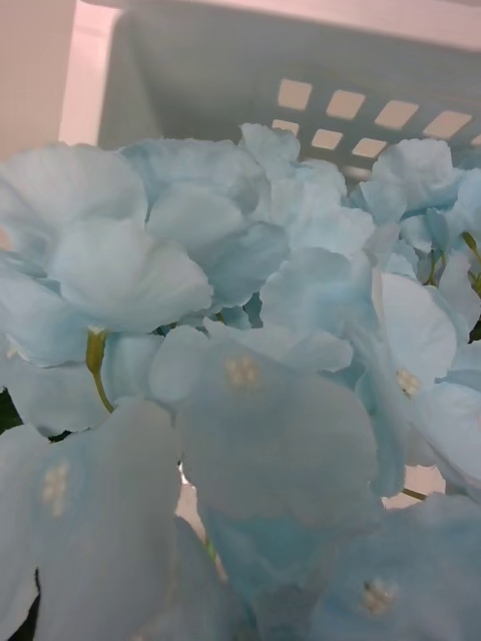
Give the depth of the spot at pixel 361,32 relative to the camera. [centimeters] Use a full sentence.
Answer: Seen from the camera, the spot at pixel 361,32 lies at a depth of 13.9 cm.
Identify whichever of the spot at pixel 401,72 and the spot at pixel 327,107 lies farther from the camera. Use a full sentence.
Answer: Of the pair the spot at pixel 401,72 and the spot at pixel 327,107, the one farther out is the spot at pixel 327,107.
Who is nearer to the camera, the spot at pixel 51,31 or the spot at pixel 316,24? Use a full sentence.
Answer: Looking at the spot at pixel 51,31 and the spot at pixel 316,24, what sits nearer the lens is the spot at pixel 316,24.
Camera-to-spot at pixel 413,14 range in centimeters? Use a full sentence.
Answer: The depth at the spot at pixel 413,14 is 13.8 cm.
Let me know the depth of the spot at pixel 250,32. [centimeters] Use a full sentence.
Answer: Along the camera's viewing axis, the spot at pixel 250,32 is 14.3 cm out.
